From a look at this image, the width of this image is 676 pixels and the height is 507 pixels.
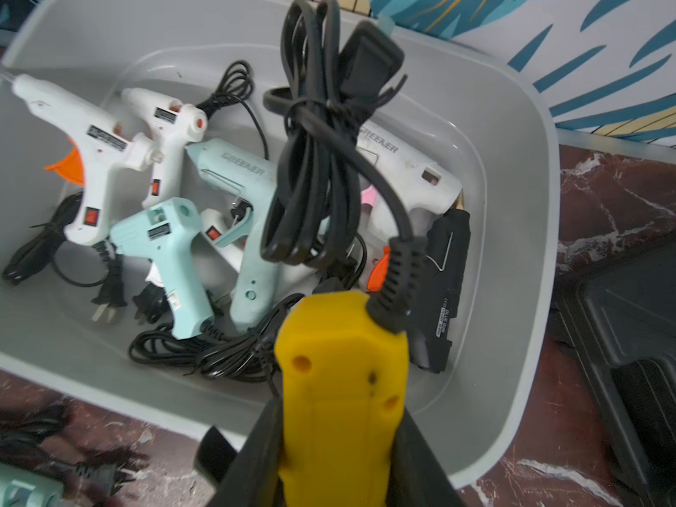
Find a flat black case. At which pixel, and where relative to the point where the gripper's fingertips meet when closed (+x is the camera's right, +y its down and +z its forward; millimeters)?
(657, 343), offset (264, 19, 145)

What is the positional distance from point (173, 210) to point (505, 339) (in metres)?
0.291

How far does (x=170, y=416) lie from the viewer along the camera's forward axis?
193 millimetres

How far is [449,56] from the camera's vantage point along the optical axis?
0.246 meters

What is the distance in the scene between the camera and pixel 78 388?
0.639 feet

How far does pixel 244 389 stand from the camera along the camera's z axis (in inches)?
9.56

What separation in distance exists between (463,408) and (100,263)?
373mm

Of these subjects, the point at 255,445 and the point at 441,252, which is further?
the point at 441,252

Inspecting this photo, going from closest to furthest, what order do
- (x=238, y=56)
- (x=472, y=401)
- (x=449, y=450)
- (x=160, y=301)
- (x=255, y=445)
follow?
1. (x=255, y=445)
2. (x=449, y=450)
3. (x=472, y=401)
4. (x=160, y=301)
5. (x=238, y=56)

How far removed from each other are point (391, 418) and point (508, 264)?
0.230m

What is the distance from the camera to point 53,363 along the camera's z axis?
20.6 centimetres

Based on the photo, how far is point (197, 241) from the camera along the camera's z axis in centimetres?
29.1

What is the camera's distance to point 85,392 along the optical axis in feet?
0.638

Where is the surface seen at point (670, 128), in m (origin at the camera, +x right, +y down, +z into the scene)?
(0.383, -0.134, 0.334)

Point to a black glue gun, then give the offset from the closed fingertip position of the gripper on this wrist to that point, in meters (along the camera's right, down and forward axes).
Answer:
[443,307], offset (0.098, -0.004, 0.168)

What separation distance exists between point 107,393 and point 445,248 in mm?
287

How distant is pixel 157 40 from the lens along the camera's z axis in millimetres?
297

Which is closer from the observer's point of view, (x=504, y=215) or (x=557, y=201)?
(x=557, y=201)

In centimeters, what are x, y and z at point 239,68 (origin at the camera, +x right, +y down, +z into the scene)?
(-10.8, -18.9, 30.7)
